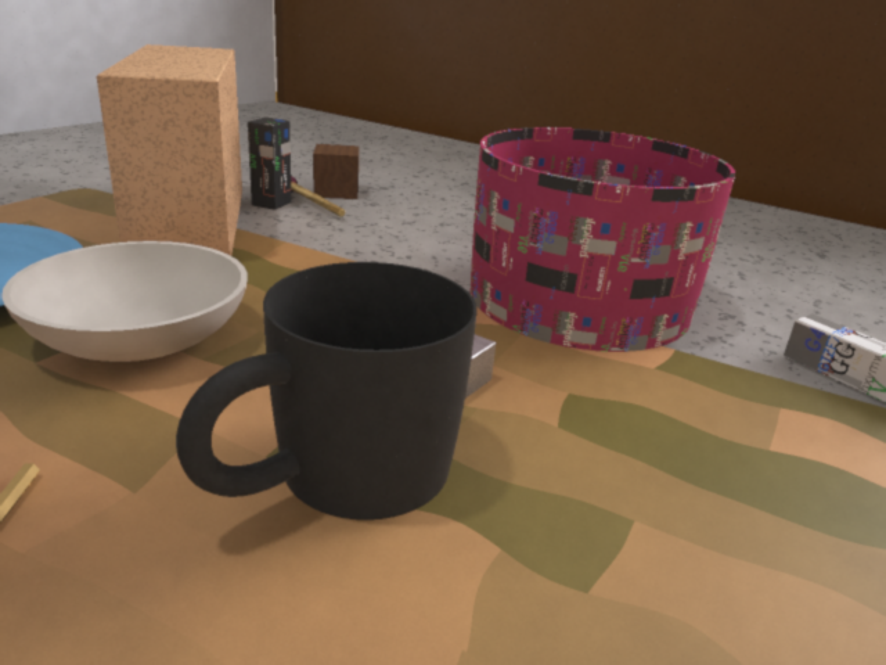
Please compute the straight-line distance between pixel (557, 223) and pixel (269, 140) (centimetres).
26.8 cm

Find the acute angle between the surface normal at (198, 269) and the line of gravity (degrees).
60 degrees

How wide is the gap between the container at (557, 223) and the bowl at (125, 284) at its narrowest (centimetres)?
12.6 cm

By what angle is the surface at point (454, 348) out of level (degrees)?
89 degrees

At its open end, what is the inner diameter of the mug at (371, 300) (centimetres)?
7.0 cm

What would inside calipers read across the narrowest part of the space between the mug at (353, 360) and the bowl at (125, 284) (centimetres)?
6.2 cm

